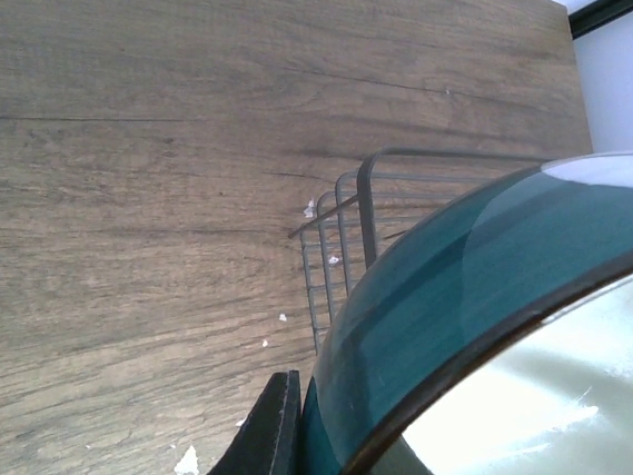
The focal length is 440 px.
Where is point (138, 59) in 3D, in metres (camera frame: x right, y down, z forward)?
(-0.118, -0.118, 0.288)

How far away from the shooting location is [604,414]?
117 mm

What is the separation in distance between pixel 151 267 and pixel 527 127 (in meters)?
0.475

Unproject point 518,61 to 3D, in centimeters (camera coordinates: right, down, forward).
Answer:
(25.6, -22.3, 54.8)

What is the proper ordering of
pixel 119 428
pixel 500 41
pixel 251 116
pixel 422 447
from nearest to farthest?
pixel 422 447, pixel 119 428, pixel 251 116, pixel 500 41

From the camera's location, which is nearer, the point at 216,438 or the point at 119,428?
the point at 119,428

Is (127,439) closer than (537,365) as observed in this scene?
No

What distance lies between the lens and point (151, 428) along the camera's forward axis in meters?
0.262

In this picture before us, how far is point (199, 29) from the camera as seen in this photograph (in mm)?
315

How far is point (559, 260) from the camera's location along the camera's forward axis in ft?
0.199

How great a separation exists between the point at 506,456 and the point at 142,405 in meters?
0.217

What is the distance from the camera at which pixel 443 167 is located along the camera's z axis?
0.440 meters

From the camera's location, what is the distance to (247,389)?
29.8cm

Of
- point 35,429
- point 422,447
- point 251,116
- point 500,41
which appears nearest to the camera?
point 422,447

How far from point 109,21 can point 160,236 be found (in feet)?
0.472

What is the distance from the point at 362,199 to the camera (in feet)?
0.757

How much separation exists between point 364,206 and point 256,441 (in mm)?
177

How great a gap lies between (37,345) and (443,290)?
0.246 metres

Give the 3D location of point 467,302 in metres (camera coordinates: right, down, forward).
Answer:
(0.023, 0.010, 0.065)

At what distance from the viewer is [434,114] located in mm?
444

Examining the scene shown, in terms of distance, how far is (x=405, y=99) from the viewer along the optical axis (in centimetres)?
42.3

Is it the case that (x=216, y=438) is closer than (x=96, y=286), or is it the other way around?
(x=96, y=286)

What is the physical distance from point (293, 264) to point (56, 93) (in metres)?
0.189
